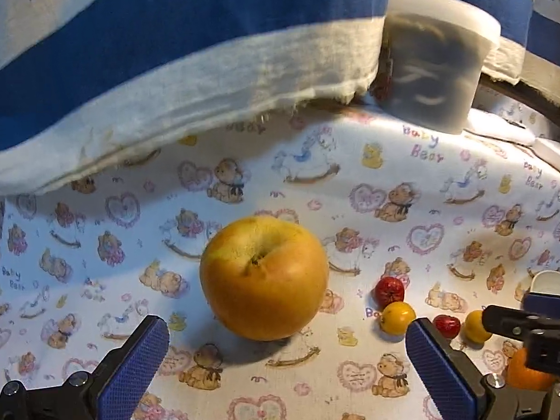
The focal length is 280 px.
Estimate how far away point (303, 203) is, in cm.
21.0
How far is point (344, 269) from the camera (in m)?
0.239
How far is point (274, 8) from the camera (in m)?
0.108
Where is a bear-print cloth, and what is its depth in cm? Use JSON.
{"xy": [267, 417], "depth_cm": 14.8}
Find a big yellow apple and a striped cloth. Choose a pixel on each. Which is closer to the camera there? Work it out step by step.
Big yellow apple: pixel (264, 277), depth ~ 15.2 cm
Striped cloth: pixel (176, 30), depth ~ 11.0 cm
Depths: 11.0 < 15.2
Answer: striped cloth
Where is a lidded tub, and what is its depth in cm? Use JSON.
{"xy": [435, 72], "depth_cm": 15.9}
